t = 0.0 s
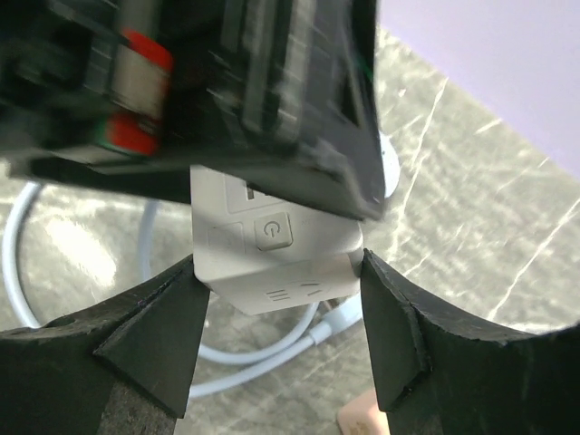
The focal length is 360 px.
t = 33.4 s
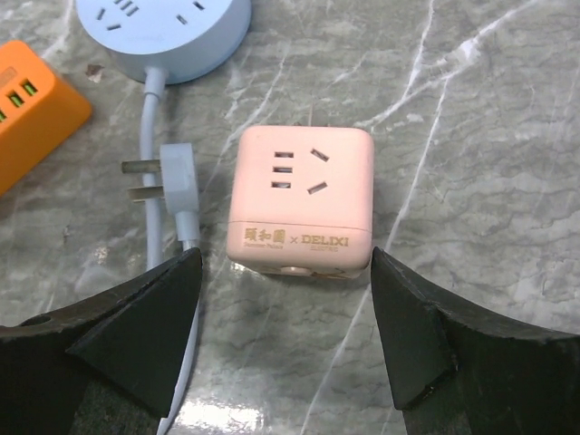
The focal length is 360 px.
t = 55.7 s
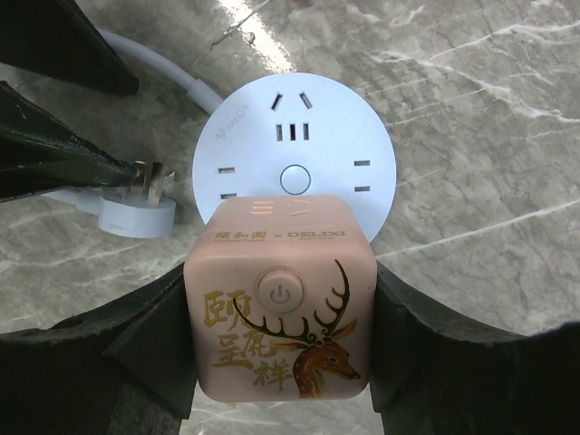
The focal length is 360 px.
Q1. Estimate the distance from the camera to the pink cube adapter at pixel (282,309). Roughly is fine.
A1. 10 cm

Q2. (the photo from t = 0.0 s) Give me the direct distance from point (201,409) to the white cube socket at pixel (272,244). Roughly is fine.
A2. 16 cm

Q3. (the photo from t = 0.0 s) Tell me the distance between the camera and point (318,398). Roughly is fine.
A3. 25 cm

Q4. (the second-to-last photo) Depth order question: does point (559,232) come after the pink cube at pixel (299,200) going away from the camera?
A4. yes

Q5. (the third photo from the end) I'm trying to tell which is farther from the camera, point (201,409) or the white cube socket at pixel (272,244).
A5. point (201,409)

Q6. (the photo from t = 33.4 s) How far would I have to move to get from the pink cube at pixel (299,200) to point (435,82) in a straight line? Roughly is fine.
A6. 13 cm

